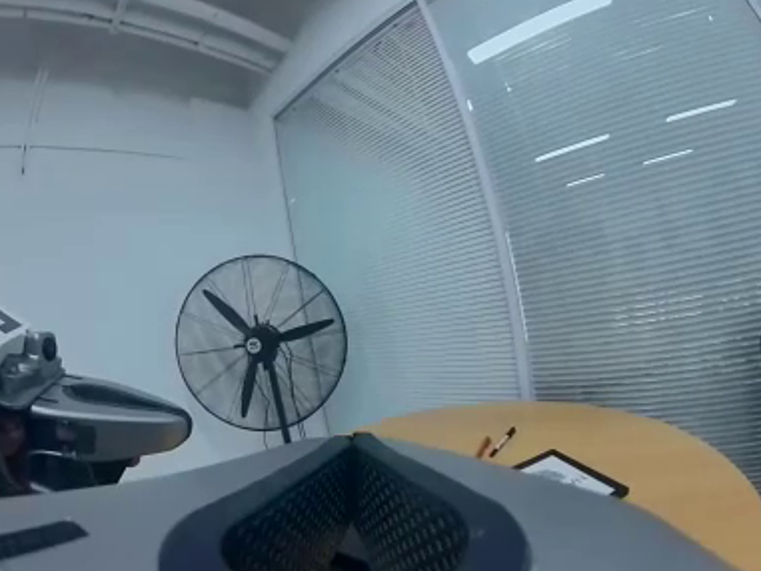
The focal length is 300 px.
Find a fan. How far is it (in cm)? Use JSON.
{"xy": [258, 326], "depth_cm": 125.2}
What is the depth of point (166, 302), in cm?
133.6
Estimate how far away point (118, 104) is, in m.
1.323
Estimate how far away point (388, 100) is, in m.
1.164
